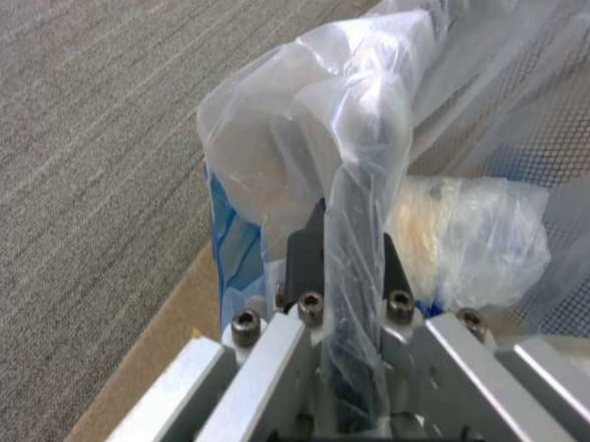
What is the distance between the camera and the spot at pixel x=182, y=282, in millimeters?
Its depth is about 500 mm.

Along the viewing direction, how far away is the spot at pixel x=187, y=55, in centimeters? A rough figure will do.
Close to 70 cm.

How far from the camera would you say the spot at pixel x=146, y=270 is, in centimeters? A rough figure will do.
I'd estimate 50 cm.

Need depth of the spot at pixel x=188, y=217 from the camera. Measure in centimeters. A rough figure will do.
That's 55 cm.

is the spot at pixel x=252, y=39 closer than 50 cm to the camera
No.

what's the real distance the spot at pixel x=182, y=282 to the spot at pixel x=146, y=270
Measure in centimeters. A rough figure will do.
The distance is about 5 cm.

